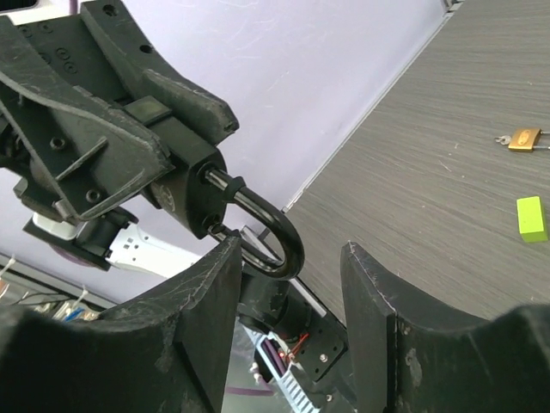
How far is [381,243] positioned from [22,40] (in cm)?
50.8

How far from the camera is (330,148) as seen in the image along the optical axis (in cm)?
84.6

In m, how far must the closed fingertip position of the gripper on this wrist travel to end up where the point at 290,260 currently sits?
0.020

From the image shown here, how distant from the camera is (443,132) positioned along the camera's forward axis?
61.8 centimetres

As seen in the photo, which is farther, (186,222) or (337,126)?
(337,126)

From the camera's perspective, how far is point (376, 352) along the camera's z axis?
0.257 ft

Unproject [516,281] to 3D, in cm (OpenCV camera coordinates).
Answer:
(28.3, 8.8, 41.4)

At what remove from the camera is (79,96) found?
16.4cm

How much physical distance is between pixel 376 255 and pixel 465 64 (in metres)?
0.413

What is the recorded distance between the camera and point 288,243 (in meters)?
0.162

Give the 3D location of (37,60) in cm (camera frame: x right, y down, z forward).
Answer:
(-11.0, -6.8, 17.8)

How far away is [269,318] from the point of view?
1.636 ft

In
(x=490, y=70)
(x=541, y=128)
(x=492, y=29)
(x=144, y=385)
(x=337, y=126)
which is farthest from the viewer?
(x=337, y=126)

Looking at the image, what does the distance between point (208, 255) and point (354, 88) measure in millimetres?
793

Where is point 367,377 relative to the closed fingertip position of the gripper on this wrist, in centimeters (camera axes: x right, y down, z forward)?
(1.7, 2.5, -5.9)

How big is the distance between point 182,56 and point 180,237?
352mm

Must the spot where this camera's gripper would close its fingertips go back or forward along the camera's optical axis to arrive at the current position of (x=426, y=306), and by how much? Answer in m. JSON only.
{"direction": "back", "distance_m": 0.068}

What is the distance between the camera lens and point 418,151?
2.076 ft

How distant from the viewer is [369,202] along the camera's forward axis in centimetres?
64.2

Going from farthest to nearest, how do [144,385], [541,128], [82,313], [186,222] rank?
[82,313], [541,128], [186,222], [144,385]

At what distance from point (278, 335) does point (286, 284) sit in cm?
8.7

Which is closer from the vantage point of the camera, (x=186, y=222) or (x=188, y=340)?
(x=188, y=340)

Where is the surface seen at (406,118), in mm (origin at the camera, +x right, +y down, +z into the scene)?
(253, -170, 701)

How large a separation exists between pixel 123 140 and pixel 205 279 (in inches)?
3.13

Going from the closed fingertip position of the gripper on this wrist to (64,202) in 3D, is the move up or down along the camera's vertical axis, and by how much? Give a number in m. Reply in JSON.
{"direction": "up", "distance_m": 0.019}

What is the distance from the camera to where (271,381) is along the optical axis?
56.8cm

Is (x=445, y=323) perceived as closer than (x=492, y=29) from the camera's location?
Yes
